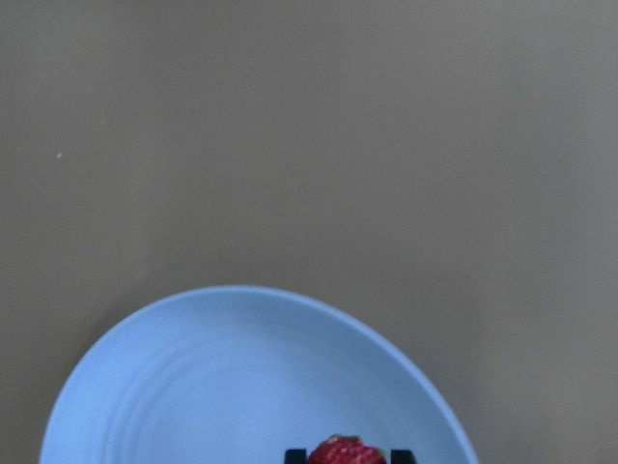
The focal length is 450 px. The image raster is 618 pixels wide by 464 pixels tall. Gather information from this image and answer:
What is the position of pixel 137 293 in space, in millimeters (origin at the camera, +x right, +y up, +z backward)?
(-100, -36, -258)

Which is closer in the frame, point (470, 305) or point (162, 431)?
point (470, 305)

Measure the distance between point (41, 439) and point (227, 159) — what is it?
20.4 centimetres

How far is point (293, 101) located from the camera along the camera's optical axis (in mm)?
240

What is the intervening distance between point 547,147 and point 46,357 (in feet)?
0.991

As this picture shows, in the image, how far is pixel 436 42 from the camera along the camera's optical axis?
22.5cm

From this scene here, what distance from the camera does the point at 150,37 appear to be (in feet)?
0.850

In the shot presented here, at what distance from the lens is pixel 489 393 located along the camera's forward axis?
21.6 centimetres

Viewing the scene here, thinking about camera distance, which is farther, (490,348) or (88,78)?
(88,78)

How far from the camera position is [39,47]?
10.85 inches

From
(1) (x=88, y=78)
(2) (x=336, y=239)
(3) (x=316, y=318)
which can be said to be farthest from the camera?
(1) (x=88, y=78)

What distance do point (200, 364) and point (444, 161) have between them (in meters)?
0.167

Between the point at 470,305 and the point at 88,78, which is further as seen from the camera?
the point at 88,78

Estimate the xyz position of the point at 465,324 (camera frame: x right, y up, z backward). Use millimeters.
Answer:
(76, -46, -219)

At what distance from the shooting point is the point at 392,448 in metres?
0.217

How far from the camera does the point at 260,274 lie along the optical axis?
242mm

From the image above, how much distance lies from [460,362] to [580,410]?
0.058 m

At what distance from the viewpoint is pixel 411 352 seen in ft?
0.736

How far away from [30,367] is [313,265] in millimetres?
188

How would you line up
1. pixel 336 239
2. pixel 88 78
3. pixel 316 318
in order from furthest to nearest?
pixel 88 78 > pixel 336 239 > pixel 316 318

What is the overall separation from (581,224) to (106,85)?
0.878 feet

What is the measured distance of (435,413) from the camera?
195 millimetres

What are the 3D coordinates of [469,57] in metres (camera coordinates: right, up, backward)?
(0.079, 0.086, -0.222)
